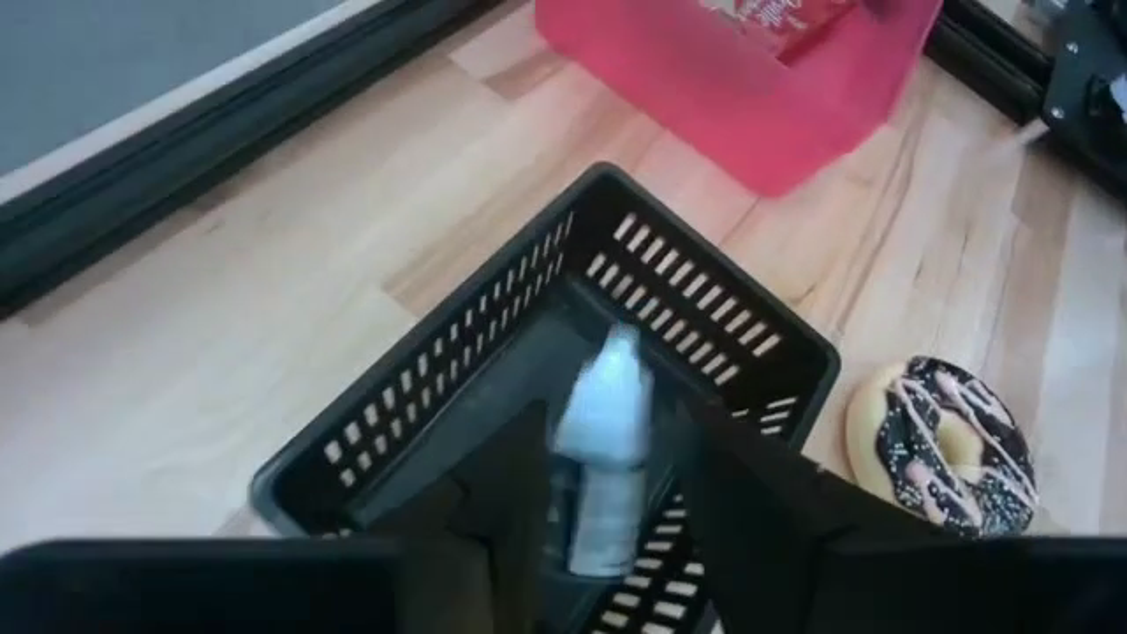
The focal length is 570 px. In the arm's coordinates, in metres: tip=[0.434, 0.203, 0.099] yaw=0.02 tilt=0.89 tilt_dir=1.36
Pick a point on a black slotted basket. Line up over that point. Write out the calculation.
Black slotted basket: at (707, 302)
Going straight down, the gripper lands at: (517, 519)
Gap right in the picture ≈ 0.067 m
Gap up in the picture ≈ 0.080 m
Picture right, in the arm's axes = (cos(yaw), sin(yaw)) = (cos(0.02), sin(0.02)) = (1.000, 0.020)
Picture up, in the arm's axes = (-sin(yaw), cos(yaw)) = (-0.020, 1.000)
Move = gap right · picture right + gap up · picture up = 0.067 · (1.000, 0.020) + 0.080 · (-0.020, 1.000) = (0.065, 0.081) m
Target = tip + move = (0.434, 0.203) + (0.065, 0.081) = (0.499, 0.284) m
Distance to move = √(0.065² + 0.081²) = 0.104 m
Lined up already (within 0.02 m)? 0.104 ≥ 0.02, so no
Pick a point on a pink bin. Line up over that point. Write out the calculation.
Pink bin: at (758, 97)
Going straight down, the gripper lands at: (517, 519)
Gap right in the picture ≈ 0.096 m
Gap up in the picture ≈ 0.181 m
Picture right, in the arm's axes = (cos(yaw), sin(yaw)) = (cos(0.02), sin(0.02)) = (1.000, 0.020)
Picture up, in the arm's axes = (-sin(yaw), cos(yaw)) = (-0.020, 1.000)
Move = gap right · picture right + gap up · picture up = 0.096 · (1.000, 0.020) + 0.181 · (-0.020, 1.000) = (0.092, 0.183) m
Target = tip + move = (0.434, 0.203) + (0.092, 0.183) = (0.526, 0.386) m
Distance to move = √(0.092² + 0.183²) = 0.205 m
Lined up already (within 0.02 m)? 0.205 ≥ 0.02, so no
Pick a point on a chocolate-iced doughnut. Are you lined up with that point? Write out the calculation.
Chocolate-iced doughnut: at (944, 448)
Going straight down, the gripper lands at: (517, 519)
Gap right in the picture ≈ 0.180 m
Gap up in the picture ≈ 0.033 m
Picture right, in the arm's axes = (cos(yaw), sin(yaw)) = (cos(0.02), sin(0.02)) = (1.000, 0.020)
Picture up, in the arm's axes = (-sin(yaw), cos(yaw)) = (-0.020, 1.000)
Move = gap right · picture right + gap up · picture up = 0.180 · (1.000, 0.020) + 0.033 · (-0.020, 1.000) = (0.179, 0.037) m
Target = tip + move = (0.434, 0.203) + (0.179, 0.037) = (0.613, 0.240) m
Distance to move = √(0.179² + 0.037²) = 0.183 m
Lined up (within 0.02 m)? 0.183 ≥ 0.02, so no
